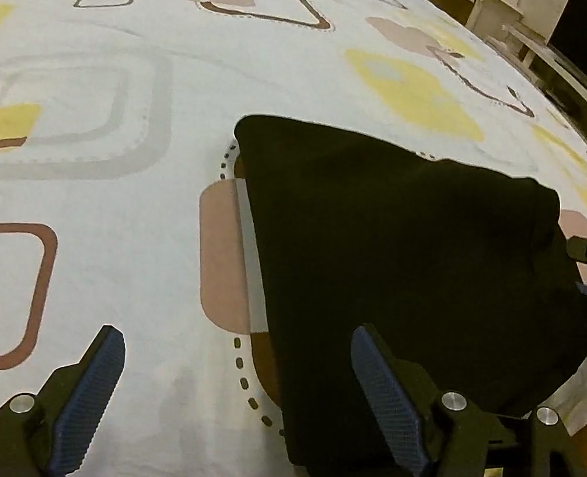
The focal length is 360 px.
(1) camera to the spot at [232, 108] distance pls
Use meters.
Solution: 0.313 m.
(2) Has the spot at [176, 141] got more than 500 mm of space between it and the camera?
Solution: Nope.
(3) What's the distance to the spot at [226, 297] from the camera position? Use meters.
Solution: 0.197 m.
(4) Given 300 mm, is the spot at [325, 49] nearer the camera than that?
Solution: Nope.
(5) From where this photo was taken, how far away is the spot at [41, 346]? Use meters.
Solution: 0.145 m.
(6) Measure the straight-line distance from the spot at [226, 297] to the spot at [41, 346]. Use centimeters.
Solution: 10.8 cm.
